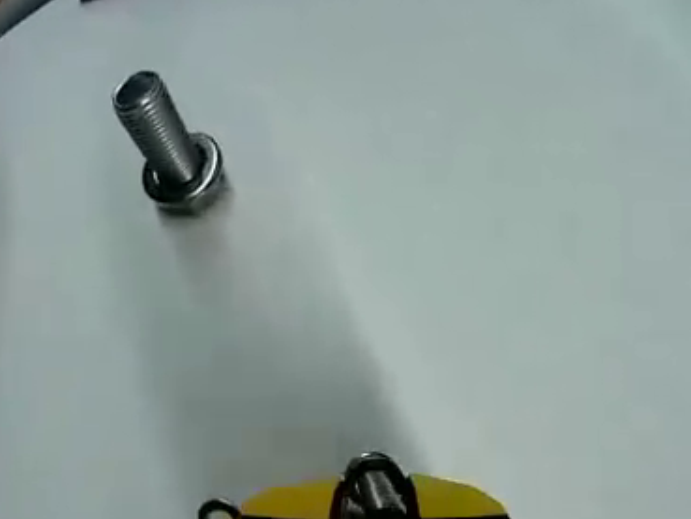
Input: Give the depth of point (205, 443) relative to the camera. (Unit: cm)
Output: Its depth is about 13.3cm.
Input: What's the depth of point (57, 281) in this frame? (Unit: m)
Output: Estimated at 0.156m.
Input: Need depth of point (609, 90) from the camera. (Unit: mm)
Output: Close to 210mm.
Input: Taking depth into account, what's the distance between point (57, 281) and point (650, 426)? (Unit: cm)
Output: Around 29.7cm, point to point.
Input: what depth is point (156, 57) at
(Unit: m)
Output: Somewhere near 0.211m.
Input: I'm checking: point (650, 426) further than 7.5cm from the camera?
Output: Yes
